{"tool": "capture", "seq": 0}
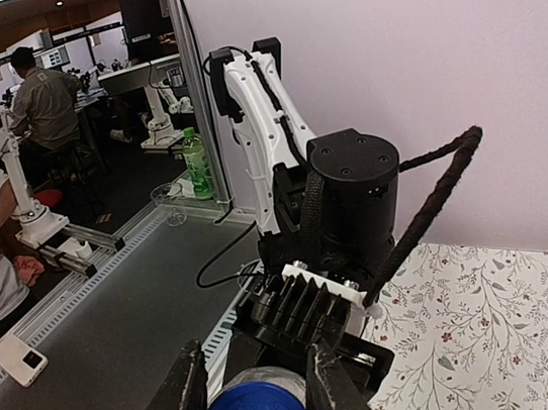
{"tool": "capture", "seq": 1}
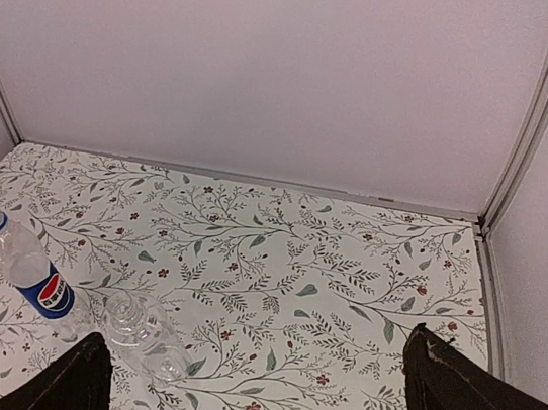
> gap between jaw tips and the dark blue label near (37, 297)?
36 centimetres.
